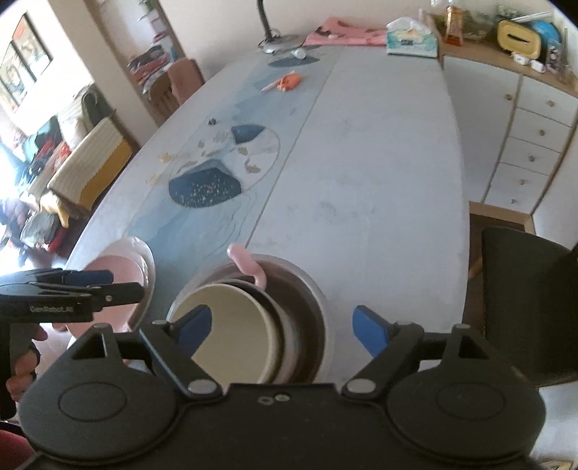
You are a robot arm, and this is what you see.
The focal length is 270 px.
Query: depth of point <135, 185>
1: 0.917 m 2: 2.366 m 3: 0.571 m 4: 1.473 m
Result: 3: 0.571 m
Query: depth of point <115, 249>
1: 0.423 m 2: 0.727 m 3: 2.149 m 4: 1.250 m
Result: 1: 0.423 m
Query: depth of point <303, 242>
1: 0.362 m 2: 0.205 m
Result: 1: 0.362 m
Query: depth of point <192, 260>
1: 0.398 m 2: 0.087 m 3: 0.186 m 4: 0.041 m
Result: 1: 0.398 m
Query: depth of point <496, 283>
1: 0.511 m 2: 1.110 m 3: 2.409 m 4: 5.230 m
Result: 1: 0.511 m
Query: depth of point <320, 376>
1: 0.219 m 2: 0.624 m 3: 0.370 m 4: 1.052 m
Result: 1: 0.219 m
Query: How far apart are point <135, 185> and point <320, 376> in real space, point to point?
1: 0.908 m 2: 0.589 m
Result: 2: 0.589 m
